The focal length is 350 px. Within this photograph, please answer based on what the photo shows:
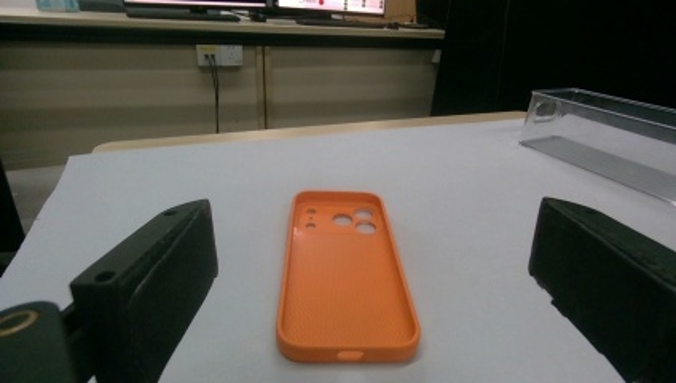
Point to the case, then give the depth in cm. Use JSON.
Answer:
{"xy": [346, 276], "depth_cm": 22.9}

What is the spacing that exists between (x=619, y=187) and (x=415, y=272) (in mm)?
302

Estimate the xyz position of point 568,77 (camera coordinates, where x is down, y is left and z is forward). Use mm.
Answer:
(-392, -789, 1179)

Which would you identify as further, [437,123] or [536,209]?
[437,123]

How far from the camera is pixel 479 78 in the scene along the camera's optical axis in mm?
1420

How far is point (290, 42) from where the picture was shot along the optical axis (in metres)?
1.448

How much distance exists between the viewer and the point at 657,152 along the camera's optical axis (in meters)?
0.354

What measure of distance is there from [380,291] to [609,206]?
27.6cm

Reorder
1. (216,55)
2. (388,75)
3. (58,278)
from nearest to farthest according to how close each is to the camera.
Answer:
(58,278), (216,55), (388,75)

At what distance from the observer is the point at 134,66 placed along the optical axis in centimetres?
124.4

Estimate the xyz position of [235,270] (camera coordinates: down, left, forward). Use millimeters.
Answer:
(53, 69, 232)

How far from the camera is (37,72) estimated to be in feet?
3.726

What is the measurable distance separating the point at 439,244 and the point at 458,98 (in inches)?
53.98

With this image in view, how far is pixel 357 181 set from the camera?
0.356 m

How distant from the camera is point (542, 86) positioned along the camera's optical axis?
4.185ft

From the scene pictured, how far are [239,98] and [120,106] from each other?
44.5cm

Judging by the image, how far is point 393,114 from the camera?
1.887 meters

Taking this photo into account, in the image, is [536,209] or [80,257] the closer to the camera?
[80,257]
